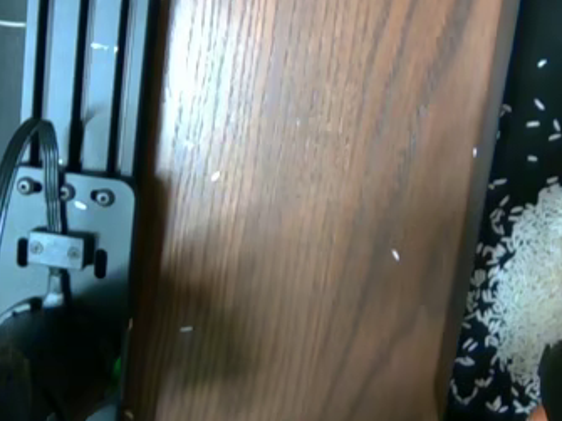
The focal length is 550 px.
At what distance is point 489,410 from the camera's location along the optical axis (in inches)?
12.57

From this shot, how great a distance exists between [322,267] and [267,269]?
30mm

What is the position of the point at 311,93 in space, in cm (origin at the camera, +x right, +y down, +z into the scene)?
(1.6, -6.1, 27.9)

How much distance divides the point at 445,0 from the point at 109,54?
0.550ft

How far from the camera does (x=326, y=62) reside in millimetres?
275

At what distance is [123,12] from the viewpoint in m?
0.253

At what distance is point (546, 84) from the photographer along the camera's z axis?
0.896 ft

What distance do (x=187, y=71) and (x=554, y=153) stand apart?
0.644 ft

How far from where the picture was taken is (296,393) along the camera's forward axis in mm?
322

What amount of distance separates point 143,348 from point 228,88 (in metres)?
0.155

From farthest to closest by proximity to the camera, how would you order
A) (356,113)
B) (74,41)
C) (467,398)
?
(467,398)
(356,113)
(74,41)

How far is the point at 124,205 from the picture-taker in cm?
26.5

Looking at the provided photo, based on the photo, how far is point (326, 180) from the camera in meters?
0.290

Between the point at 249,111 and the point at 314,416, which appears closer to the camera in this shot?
the point at 249,111

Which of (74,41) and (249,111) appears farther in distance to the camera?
(249,111)

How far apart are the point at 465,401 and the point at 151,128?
234 mm

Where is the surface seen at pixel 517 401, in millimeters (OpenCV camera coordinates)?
(136, 110, 317)

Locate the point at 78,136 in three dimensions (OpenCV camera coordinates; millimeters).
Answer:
(-100, -37, 267)

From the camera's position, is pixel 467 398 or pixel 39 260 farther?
pixel 467 398

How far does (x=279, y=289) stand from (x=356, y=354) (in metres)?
0.059

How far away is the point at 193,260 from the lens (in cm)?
30.3

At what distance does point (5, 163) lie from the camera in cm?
26.1

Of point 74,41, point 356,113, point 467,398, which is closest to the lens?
point 74,41
